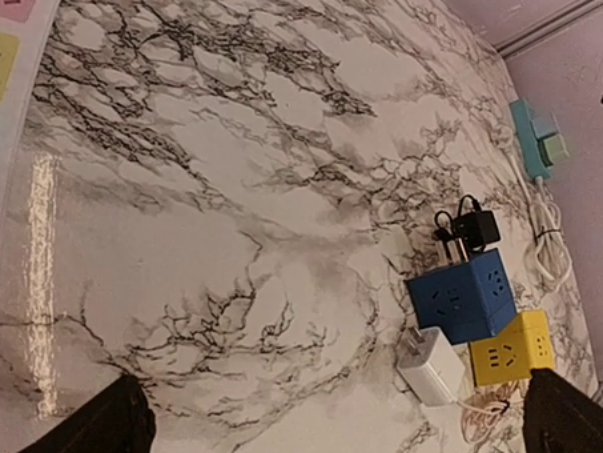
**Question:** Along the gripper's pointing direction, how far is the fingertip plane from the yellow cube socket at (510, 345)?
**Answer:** Around 18.7 cm

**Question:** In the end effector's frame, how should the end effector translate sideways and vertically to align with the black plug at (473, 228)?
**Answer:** Right 13.3 cm, then down 13.7 cm

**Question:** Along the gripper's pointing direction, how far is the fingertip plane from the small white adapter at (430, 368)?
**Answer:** Around 13.3 cm

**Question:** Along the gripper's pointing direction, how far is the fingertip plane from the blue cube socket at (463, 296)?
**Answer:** Around 17.8 cm

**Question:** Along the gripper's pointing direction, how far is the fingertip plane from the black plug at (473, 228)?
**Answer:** Around 29.3 cm

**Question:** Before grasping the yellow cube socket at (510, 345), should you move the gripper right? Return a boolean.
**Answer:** True

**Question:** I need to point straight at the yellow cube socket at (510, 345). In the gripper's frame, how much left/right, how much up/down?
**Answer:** Right 15.0 cm, then down 19.1 cm

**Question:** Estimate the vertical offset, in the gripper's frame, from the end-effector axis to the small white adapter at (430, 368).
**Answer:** Down 14.7 cm

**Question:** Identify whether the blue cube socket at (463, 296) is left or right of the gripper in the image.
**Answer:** Right

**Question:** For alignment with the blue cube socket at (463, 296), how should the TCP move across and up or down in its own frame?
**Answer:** Right 9.3 cm, then down 12.2 cm

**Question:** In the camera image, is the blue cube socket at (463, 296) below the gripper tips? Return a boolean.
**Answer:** False

